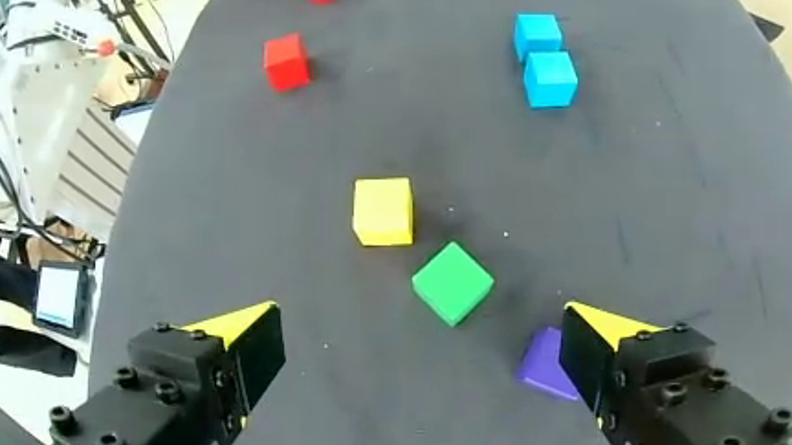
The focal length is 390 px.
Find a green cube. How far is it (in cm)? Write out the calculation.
Position in the image: (453, 282)
Edge pixels: (429, 260), (476, 307)
Apparent size = √((476 - 429)² + (307 - 260)²) = 66 px
True size ≈ 3.3 cm
Depth = focal length × true size / apparent size = 390 × 3.3 / 66 = 19.5 cm
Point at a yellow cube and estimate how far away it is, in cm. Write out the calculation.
Position in the image: (380, 196)
Edge pixels: (354, 212), (411, 212)
Apparent size = 411 - 354 = 57 px
True size ≈ 3.1 cm
Depth = focal length × true size / apparent size = 390 × 3.1 / 57 = 21.2 cm
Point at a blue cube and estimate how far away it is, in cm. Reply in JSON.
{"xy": [552, 77], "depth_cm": 25.1}
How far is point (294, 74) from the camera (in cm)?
28.3
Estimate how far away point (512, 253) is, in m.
0.224
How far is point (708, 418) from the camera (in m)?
0.044
